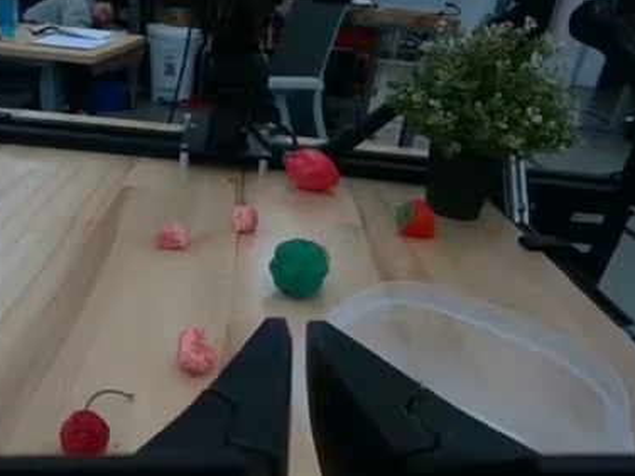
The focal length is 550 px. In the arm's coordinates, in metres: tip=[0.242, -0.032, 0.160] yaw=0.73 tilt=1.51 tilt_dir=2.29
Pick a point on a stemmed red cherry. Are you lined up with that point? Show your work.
Stemmed red cherry: pixel (85, 429)
Spot straight below the gripper: below the picture
Gap right in the picture ≈ -0.081 m
Gap up in the picture ≈ 0.141 m
Picture right, in the arm's axes = (cos(yaw), sin(yaw)) = (cos(0.73), sin(0.73)) = (0.745, 0.667)
Picture up, in the arm's axes = (-sin(yaw), cos(yaw)) = (-0.667, 0.745)
Move = gap right × picture right + gap up × picture up = -0.081 × (0.745, 0.667) + 0.141 × (-0.667, 0.745) = (-0.154, 0.051) m
New position = tip + move = (0.242, -0.032) + (-0.154, 0.051) = (0.088, 0.019) m
Distance to move = √((-0.154)² + 0.051²) = 0.162 m
Lined up (within 0.02 m)? 0.162 ≥ 0.02, so no
